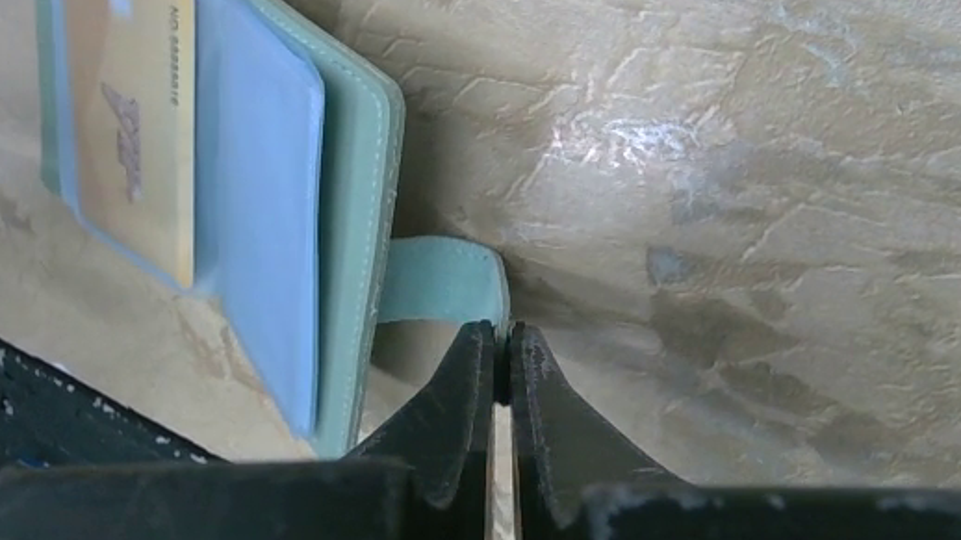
Question: Getting the orange-gold credit card to the light teal card holder near column 371, row 281 means moving it which way on screen, right or left?
Answer: right

Question: The light teal card holder near column 371, row 281 is the goal: which vertical direction on screen gets the orange-gold credit card there?
Answer: down

Question: Assess: does a 2 centimetres forward motion of the gripper take the fingertips past the light teal card holder near column 371, row 281? Yes or no?
Answer: yes

